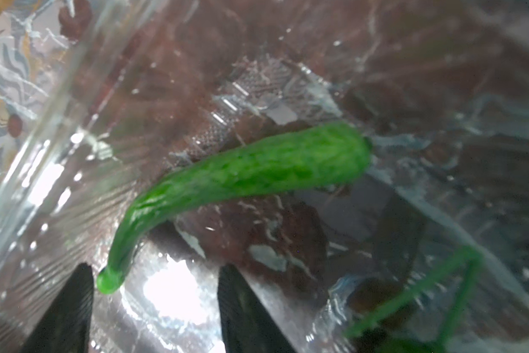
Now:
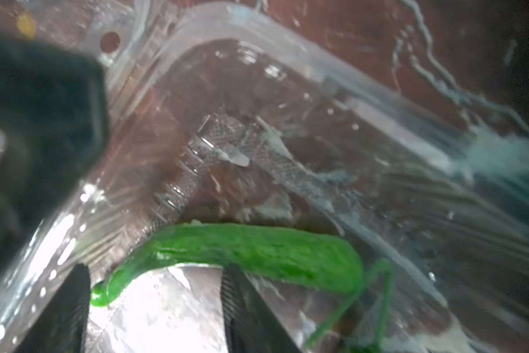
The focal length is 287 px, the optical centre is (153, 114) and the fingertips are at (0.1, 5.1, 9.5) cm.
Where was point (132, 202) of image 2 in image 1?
[141, 156]
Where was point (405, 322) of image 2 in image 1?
[474, 322]
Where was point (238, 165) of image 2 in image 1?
[273, 122]
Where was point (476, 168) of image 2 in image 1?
out of view
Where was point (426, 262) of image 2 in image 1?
[520, 255]
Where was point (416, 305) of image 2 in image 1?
[495, 304]
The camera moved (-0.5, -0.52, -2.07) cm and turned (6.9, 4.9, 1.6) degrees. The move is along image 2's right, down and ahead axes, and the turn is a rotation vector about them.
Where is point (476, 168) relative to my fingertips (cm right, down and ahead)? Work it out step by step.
Match in image 1: out of view, so can't triangulate
Depth ≈ 10.1 cm
Right of the camera = (x - centre x) × depth / focal length = (476 - 153) × 10.1 / 287 = 11.4 cm
Down from the camera = (y - centre y) × depth / focal length = (168 - 114) × 10.1 / 287 = 1.9 cm
From the fingertips = (right, down, depth) - fingertips = (11.4, 1.9, 10.1) - (0.1, 5.1, 9.5) = (11.3, -3.2, 0.6) cm
Between the fingers? no
